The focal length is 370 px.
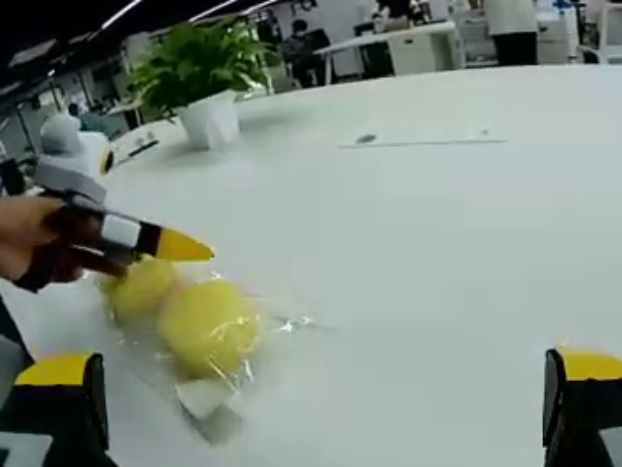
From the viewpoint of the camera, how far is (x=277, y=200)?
1.799 ft

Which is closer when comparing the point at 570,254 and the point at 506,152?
the point at 570,254

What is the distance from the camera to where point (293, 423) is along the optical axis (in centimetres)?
22.0

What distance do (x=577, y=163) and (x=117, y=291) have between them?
0.596 m

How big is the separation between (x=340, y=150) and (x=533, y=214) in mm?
410

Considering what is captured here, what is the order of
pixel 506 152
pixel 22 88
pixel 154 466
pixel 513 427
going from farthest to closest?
pixel 22 88 > pixel 506 152 > pixel 154 466 > pixel 513 427

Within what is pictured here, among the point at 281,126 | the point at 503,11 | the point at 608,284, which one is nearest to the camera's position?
the point at 608,284

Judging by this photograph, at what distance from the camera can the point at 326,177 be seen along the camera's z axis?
58.4cm

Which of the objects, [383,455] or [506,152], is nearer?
[383,455]

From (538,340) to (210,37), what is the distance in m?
0.889

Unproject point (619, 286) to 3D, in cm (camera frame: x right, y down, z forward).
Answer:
(24.4, 5.0, 21.9)

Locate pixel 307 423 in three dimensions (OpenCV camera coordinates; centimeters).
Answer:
(-0.3, 12.3, 21.8)

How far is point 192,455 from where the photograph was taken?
208 millimetres

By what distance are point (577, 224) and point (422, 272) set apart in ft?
0.562

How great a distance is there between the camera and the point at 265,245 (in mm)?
438

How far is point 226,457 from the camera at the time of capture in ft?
0.671

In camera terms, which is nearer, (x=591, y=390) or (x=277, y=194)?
(x=591, y=390)

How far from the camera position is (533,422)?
16.7 centimetres

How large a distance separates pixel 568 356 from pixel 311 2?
6098 mm

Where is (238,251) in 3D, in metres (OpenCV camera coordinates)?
(-0.087, 0.022, 0.442)

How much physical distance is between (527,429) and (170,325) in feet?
0.896

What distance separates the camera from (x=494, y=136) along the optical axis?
55.8 centimetres

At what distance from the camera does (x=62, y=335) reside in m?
0.360
